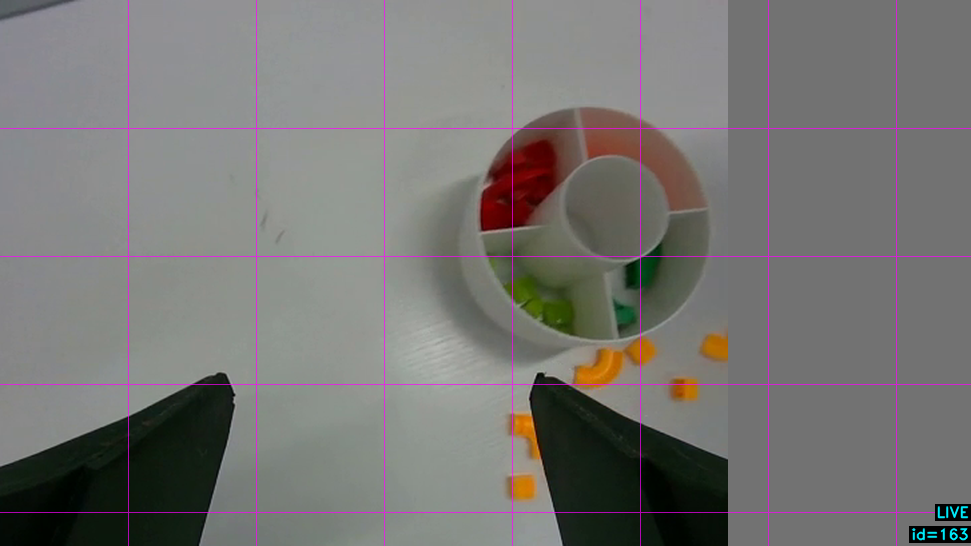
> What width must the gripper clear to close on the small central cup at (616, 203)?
9.9cm
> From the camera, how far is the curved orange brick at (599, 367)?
39.5cm
